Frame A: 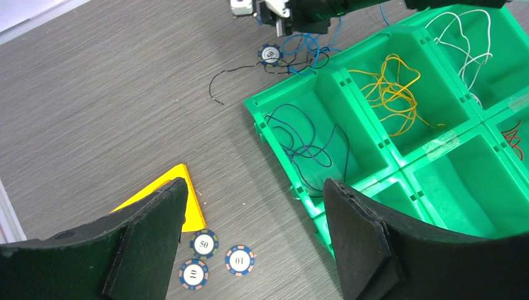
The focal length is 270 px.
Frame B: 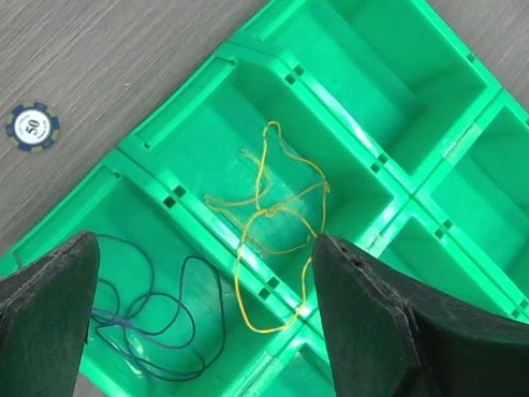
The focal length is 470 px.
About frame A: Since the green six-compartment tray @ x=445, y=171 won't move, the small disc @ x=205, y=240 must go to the right in the image to meet it.
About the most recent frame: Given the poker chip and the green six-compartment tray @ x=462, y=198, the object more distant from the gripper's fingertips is the green six-compartment tray.
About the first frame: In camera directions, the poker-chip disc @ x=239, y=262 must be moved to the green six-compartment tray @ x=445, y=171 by 11.8 inches to the right, 4.8 inches up and 0.8 inches forward.
